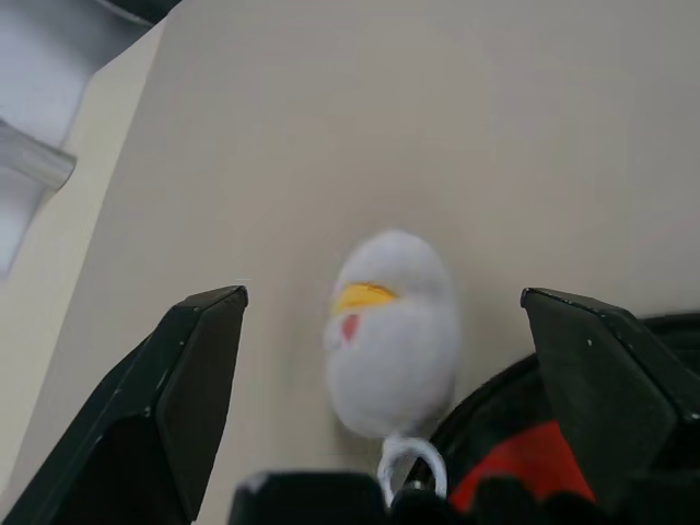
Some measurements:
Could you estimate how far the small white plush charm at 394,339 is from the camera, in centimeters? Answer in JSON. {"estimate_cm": 13.7}
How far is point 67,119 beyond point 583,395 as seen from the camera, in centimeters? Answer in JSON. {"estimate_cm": 58.2}
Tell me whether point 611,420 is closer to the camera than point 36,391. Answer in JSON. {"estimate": true}
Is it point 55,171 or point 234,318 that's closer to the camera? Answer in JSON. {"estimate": "point 234,318"}
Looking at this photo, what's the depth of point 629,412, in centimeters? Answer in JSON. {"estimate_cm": 6.6}
